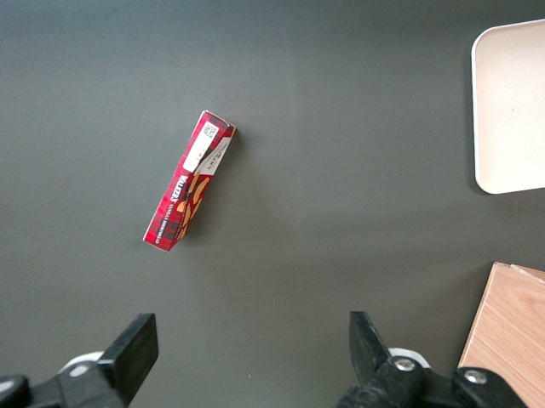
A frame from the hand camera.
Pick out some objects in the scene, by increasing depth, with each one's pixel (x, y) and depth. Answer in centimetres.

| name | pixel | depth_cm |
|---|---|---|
| red cookie box | [211, 136] | 44.5 |
| white plastic tray | [508, 61] | 53.2 |

